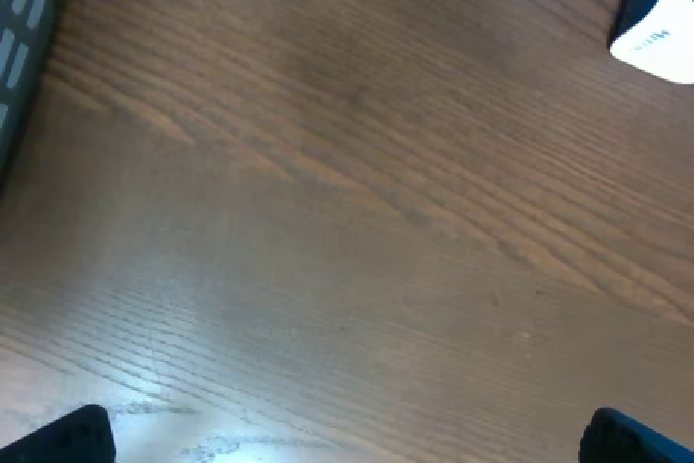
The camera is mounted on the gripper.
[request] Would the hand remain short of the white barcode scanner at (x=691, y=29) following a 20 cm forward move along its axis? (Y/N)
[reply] Y
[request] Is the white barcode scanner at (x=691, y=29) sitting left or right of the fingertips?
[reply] right
